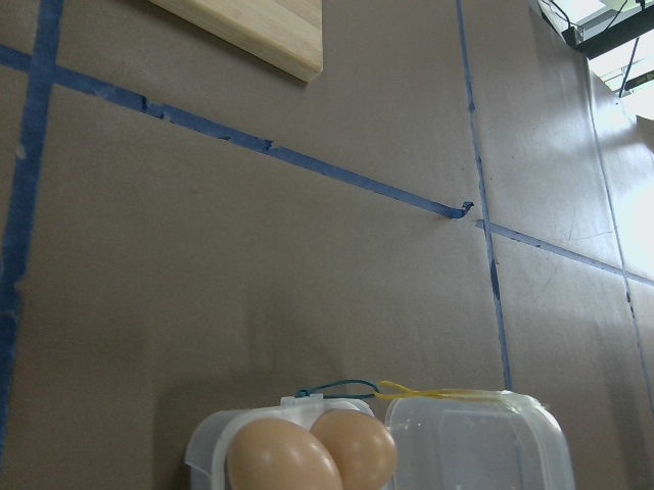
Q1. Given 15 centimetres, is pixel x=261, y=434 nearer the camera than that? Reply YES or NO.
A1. NO

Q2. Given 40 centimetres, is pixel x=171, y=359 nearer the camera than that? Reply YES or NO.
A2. YES

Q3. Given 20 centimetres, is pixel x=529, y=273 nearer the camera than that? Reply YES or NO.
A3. NO

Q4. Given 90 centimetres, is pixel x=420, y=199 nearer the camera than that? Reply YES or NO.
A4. YES

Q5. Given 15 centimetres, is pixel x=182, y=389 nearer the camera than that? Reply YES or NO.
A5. NO

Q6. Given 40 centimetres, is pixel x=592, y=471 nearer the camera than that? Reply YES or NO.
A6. NO

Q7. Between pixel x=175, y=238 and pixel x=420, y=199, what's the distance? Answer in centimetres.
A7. 23.3 centimetres

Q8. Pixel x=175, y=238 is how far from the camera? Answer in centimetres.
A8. 25.1 centimetres

